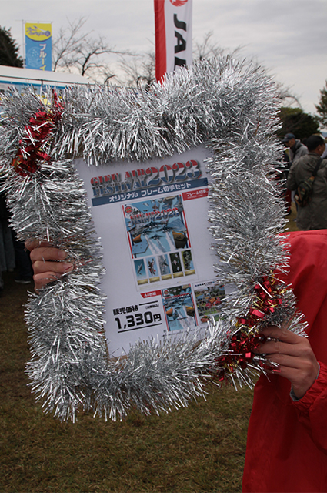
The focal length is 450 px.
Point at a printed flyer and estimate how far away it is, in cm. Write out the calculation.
Pixel: (154, 246)
Edges: (148, 161), (160, 337)
Size in the image = sqrt((160 - 148)^2 + (337 - 161)^2) = 176 px
True size ≈ 28.2 cm
Distance from the camera = focal length * true size / size in the image = 450 * 28.2 / 176 = 72.1 cm
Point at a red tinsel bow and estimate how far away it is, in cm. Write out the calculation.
Pixel: (251, 326)
Edges: (221, 380), (275, 278)
Size in the image = sqrt((275 - 221)^2 + (380 - 278)^2) = 115 px
True size ≈ 17.3 cm
Distance from the camera = focal length * true size / size in the image = 450 * 17.3 / 115 = 67.7 cm
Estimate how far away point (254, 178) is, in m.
0.673
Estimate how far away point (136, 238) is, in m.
0.721
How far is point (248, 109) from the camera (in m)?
0.688
